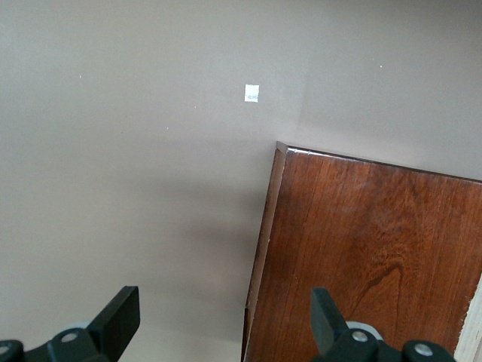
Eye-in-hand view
### Sideways move to line up with the box at column 376, row 256, please.
Right 16.8cm

### What's the approach-axis offset to the box at column 376, row 256 from the fingertips?
17.7cm

